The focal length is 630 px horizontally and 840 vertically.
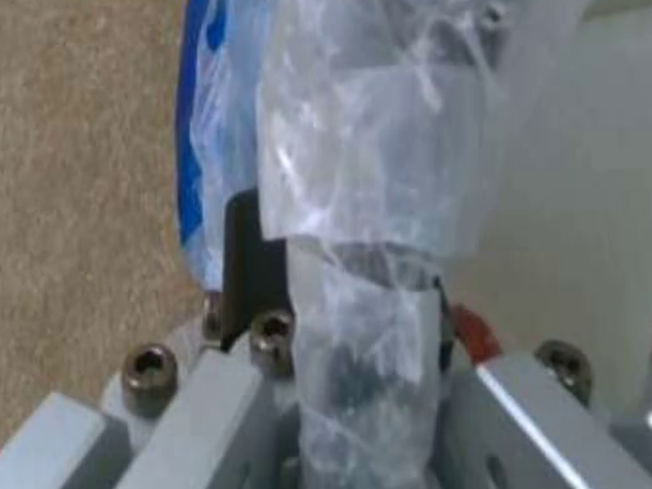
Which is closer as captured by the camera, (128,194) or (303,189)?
(303,189)

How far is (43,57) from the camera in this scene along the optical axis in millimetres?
365

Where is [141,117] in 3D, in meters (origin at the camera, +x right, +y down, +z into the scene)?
(-0.116, -0.060, 0.383)

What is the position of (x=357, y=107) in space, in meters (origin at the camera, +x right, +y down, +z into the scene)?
(0.004, -0.015, 0.094)

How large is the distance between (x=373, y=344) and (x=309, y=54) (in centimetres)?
3.4

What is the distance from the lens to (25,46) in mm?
361

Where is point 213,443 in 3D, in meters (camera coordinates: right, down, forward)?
(-0.014, 0.019, 0.079)

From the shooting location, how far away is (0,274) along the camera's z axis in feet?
1.12

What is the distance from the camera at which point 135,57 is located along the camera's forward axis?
38.7 cm

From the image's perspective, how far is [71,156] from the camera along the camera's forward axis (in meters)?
0.36

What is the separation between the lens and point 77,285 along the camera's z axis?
1.170ft

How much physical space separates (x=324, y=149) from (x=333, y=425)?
1.21 inches

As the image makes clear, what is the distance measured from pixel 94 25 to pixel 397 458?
1.143 ft

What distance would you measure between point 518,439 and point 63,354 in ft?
1.04

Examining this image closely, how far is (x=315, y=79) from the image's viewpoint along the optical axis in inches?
3.79

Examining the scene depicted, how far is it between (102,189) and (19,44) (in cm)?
8.5

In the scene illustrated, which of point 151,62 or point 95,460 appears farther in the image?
point 151,62

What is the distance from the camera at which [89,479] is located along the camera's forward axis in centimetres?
7.7

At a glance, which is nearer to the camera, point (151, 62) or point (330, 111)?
point (330, 111)

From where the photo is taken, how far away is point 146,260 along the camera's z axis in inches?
14.72
